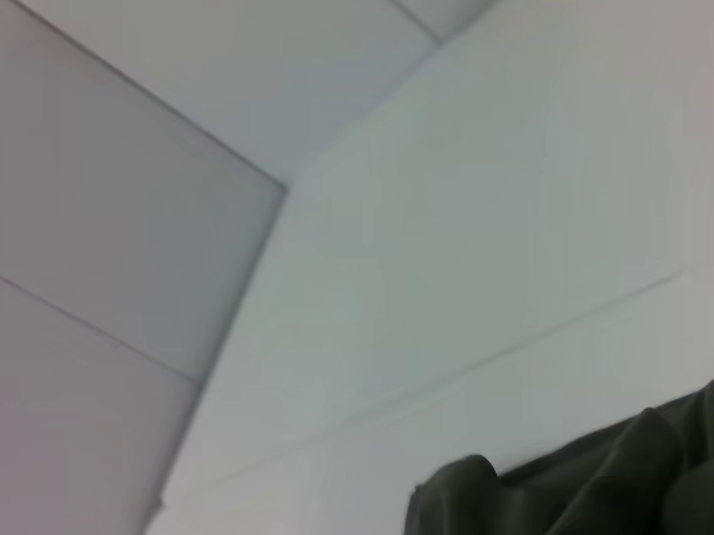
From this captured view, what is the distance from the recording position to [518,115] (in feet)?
2.283

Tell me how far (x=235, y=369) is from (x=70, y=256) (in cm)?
26.8

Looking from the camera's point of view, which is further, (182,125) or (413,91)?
(182,125)

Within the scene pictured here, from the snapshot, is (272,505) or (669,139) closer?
(669,139)

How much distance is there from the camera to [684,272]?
0.406 metres

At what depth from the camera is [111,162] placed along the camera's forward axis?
1.105m

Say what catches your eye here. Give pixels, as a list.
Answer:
- shirt (587, 501)

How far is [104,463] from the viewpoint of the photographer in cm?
92.9

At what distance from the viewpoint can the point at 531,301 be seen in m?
0.510

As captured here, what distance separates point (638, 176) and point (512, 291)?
11.4 centimetres

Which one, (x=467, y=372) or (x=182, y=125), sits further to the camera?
(x=182, y=125)

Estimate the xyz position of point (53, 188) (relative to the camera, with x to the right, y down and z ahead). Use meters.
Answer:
(-0.409, -0.106, 1.037)

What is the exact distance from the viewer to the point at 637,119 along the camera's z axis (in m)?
0.531

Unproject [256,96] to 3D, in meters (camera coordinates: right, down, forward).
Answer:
(-0.150, -0.255, 1.139)

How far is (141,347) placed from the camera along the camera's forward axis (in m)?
1.023

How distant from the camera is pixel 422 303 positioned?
64.1cm

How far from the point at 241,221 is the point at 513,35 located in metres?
0.551

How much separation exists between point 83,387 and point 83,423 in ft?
0.151
